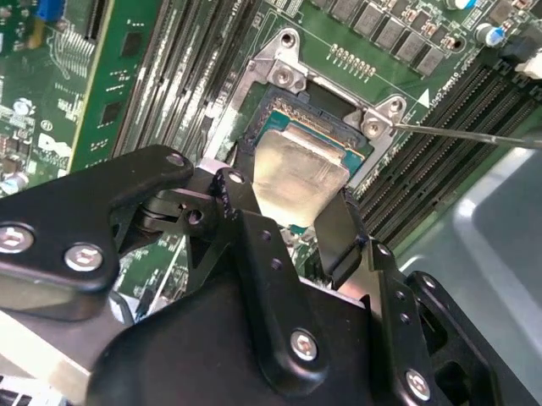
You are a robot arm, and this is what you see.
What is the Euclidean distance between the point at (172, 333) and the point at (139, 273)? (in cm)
17.1 centimeters

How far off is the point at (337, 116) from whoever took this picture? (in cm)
15.2 centimeters

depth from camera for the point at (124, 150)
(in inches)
6.4 inches

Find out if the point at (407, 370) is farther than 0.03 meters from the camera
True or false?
true

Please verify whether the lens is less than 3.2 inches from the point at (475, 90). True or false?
false

